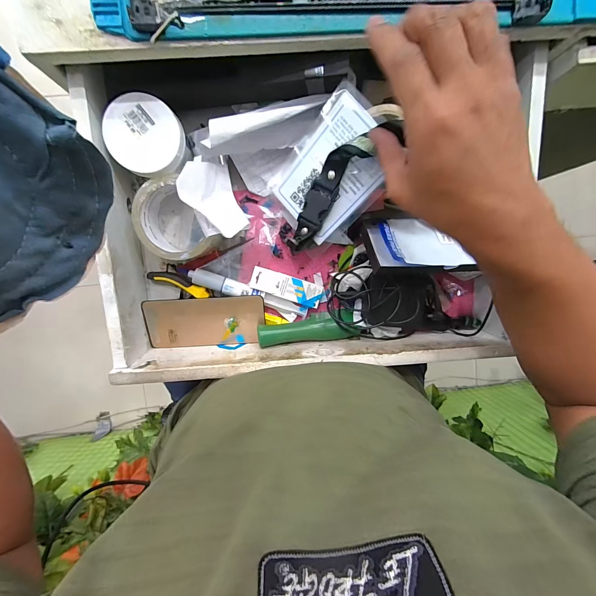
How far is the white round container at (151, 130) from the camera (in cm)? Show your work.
Edges: (102, 135), (185, 135)
Physical span: about 9.3 cm
Span in the image = 185 - 102 = 83 px
Focal length: about 290 px
Depth = focal length * physical span / span in the image = 290 * 9.3 / 83 = 32.5 cm
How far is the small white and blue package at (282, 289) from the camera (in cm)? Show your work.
Edges: (251, 277), (321, 300)
Physical span: about 9.8 cm
Span in the image = sqrt((321 - 251)^2 + (300 - 277)^2) = 74 px
Depth = focal length * physical span / span in the image = 290 * 9.8 / 74 = 38.4 cm
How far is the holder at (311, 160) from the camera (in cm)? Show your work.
Edges: (367, 110), (294, 228)
Physical span: about 15.7 cm
Span in the image = sqrt((367 - 294)^2 + (228 - 110)^2) = 139 px
Depth = focal length * physical span / span in the image = 290 * 15.7 / 139 = 32.8 cm
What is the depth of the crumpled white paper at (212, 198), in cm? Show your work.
Edges: (196, 157), (228, 238)
Physical span: about 9.3 cm
Span in the image = sqrt((228 - 196)^2 + (238 - 157)^2) = 87 px
Depth = focal length * physical span / span in the image = 290 * 9.3 / 87 = 31.0 cm
